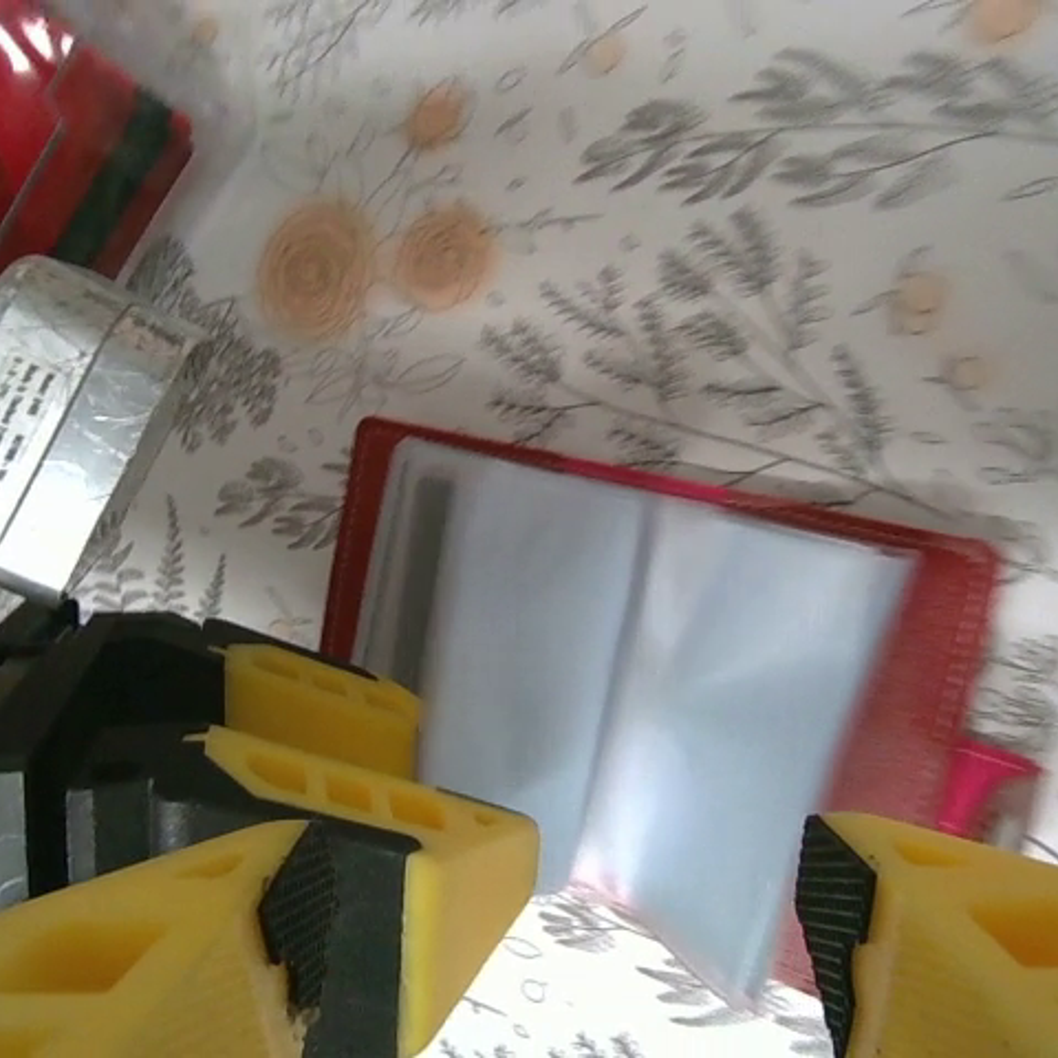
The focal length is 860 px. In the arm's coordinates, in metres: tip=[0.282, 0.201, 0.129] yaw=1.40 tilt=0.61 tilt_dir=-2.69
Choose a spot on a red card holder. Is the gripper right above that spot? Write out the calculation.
Red card holder: at (900, 743)
Spot straight below the gripper: (744, 707)
Offset right in the image ≈ 0.032 m
Offset up in the image ≈ -0.007 m
Image right, in the arm's axes = (cos(yaw), sin(yaw)) = (cos(1.40), sin(1.40)) = (0.170, 0.985)
Image up, in the arm's axes = (-sin(yaw), cos(yaw)) = (-0.985, 0.170)
Move = offset right × image right + offset up × image up = 0.032 × (0.170, 0.985) + (-0.007) × (-0.985, 0.170) = (0.012, 0.030) m
New position = tip + move = (0.282, 0.201) + (0.012, 0.030) = (0.294, 0.231) m
Length of the move = √(0.012² + 0.030²) = 0.032 m
Lined up (within 0.02 m)? 0.032 ≥ 0.02, so no
